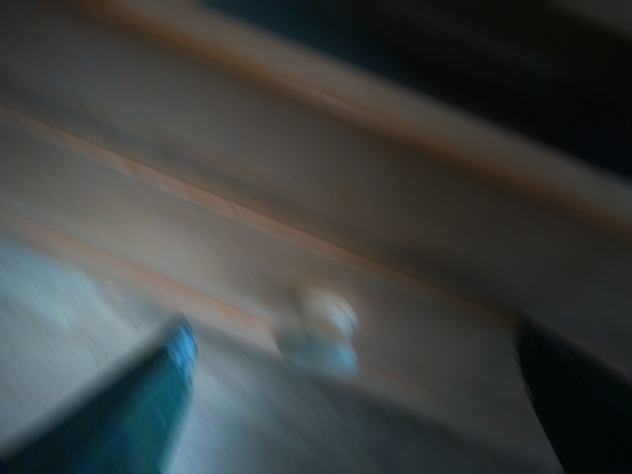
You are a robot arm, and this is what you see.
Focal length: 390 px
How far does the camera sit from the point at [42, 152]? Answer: The depth is 9.7 centimeters.
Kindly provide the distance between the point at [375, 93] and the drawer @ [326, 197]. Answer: The distance is about 2.2 centimeters.
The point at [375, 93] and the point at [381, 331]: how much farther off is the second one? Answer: I'd say 5.2 centimeters.
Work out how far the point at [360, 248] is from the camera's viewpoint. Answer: Its depth is about 8.5 centimeters.
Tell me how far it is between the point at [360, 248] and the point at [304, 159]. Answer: Roughly 2.6 centimeters.
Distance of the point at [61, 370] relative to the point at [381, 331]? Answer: 41.5 centimeters
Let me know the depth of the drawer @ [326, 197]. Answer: About 7.5 centimeters from the camera.
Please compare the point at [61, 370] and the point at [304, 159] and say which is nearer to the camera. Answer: Going with the point at [304, 159].
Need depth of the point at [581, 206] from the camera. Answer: Around 6.1 centimeters.
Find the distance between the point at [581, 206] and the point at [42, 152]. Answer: About 11.7 centimeters.
